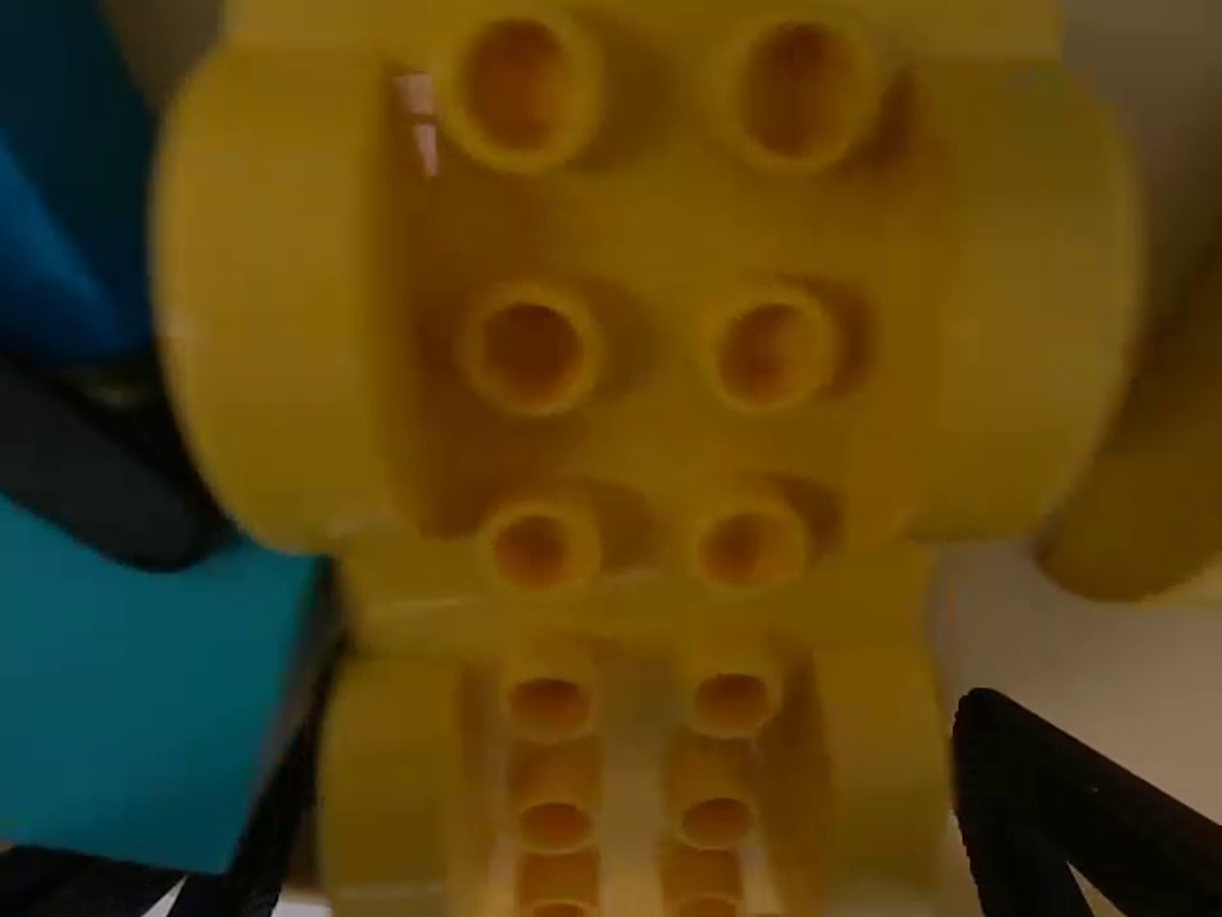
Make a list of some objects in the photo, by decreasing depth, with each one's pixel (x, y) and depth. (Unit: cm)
- yellow cylinder: [711, 805]; 8.0 cm
- yellow cylinder: [554, 791]; 7.5 cm
- yellow cylinder: [730, 686]; 7.3 cm
- yellow cylinder: [548, 692]; 7.2 cm
- yellow cylinder: [751, 535]; 6.3 cm
- yellow cylinder: [545, 541]; 6.2 cm
- blue plastic object: [144, 717]; 6.2 cm
- yellow cylinder: [533, 350]; 5.6 cm
- black plastic object: [121, 482]; 5.6 cm
- yellow cylinder: [770, 346]; 5.6 cm
- blue plastic object: [77, 136]; 5.3 cm
- yellow cylinder: [795, 92]; 4.9 cm
- yellow cylinder: [520, 90]; 4.9 cm

